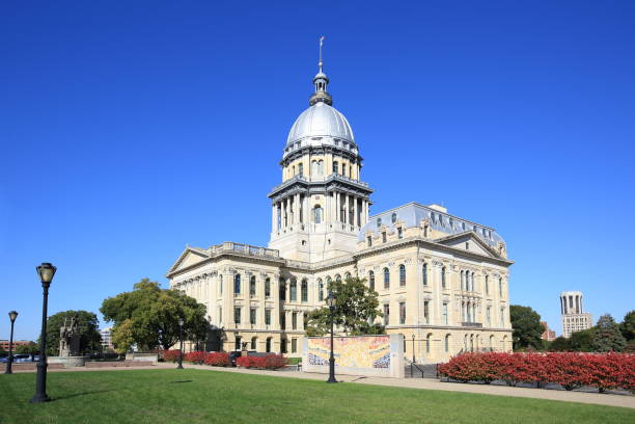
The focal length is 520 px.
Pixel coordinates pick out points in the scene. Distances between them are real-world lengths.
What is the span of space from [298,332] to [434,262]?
923 inches

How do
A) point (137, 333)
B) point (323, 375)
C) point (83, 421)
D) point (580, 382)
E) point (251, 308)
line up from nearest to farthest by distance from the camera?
point (83, 421) < point (580, 382) < point (323, 375) < point (137, 333) < point (251, 308)

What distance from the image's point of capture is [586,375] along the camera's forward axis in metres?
25.1

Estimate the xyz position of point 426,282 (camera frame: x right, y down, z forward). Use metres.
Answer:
(12.78, 8.18, 60.34)

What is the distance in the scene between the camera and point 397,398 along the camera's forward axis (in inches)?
832

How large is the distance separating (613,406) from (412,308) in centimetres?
3940

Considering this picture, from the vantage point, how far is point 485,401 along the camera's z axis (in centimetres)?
2038

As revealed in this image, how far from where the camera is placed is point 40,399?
19.4m

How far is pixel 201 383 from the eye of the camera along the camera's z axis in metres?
27.4

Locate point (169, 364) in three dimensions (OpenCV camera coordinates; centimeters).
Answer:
(-1478, 1519, 5166)

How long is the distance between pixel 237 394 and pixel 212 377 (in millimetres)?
10417

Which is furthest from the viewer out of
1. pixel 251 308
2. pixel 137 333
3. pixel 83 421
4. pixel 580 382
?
pixel 251 308

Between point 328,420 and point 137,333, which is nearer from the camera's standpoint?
point 328,420

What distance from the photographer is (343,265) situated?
237 ft

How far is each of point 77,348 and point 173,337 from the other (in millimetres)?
13469

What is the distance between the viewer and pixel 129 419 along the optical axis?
52.1ft

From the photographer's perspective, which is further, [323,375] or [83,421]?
[323,375]

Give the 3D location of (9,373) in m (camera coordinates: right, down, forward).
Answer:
(-20.81, 10.92, 34.97)

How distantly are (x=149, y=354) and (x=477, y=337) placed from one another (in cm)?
4015

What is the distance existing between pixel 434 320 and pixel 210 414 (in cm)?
4616

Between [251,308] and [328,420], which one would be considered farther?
[251,308]

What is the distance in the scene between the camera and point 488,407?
1866 cm

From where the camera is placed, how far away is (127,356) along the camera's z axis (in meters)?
62.2
